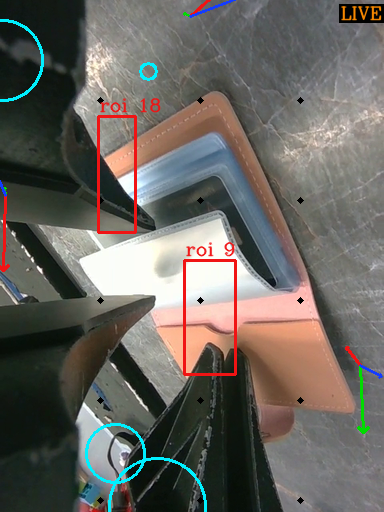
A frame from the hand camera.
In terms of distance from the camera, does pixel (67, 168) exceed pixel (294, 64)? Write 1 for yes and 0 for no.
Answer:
0
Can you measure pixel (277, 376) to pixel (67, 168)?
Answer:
Roughly 159 mm
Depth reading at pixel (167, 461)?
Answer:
Roughly 158 mm
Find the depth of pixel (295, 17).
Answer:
Roughly 101 mm
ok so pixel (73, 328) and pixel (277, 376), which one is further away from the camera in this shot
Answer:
Pixel (277, 376)
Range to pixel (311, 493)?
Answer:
Roughly 267 mm
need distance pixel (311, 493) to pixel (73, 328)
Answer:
Roughly 290 mm
